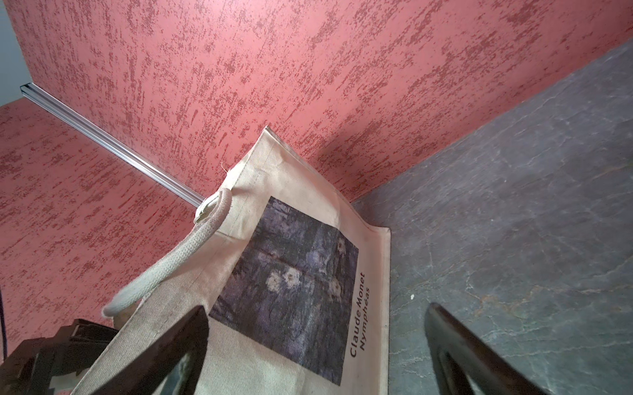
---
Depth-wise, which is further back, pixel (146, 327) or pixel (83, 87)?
pixel (83, 87)

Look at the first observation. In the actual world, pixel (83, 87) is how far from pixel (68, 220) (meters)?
0.363

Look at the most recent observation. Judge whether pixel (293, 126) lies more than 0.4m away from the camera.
yep

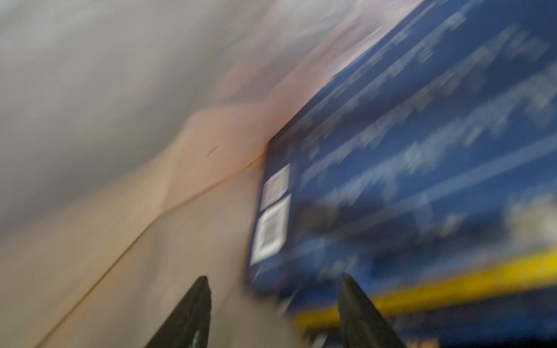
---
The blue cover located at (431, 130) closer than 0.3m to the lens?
yep

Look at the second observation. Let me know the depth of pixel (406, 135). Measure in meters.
0.123

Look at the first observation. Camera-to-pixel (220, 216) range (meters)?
0.234

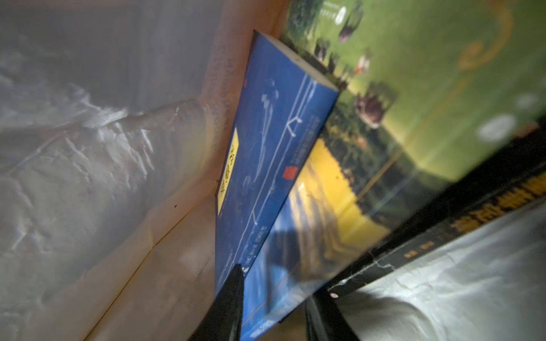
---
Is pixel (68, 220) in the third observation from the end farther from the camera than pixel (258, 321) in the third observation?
yep

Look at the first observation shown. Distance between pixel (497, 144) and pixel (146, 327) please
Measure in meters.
0.512

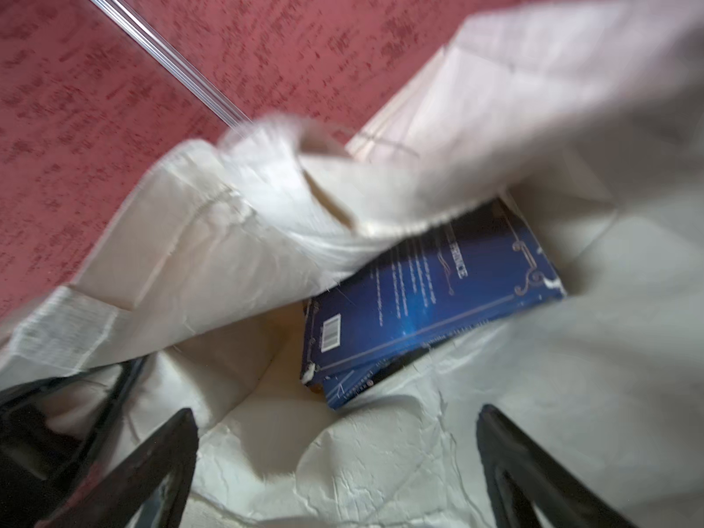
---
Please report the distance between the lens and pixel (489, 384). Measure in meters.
0.209

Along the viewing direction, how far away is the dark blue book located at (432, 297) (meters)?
0.222

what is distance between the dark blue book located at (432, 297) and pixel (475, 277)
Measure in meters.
0.033

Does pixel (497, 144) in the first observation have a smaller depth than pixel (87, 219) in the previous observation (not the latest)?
nope

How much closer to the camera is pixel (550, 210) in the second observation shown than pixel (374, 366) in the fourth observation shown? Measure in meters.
0.158

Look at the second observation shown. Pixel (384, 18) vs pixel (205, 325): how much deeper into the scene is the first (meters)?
0.053

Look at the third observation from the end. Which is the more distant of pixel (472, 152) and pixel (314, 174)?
pixel (314, 174)

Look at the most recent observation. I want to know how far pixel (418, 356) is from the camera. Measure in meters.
0.259

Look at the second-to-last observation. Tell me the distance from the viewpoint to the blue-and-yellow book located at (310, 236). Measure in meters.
0.069

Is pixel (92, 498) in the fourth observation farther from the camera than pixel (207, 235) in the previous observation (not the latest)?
nope

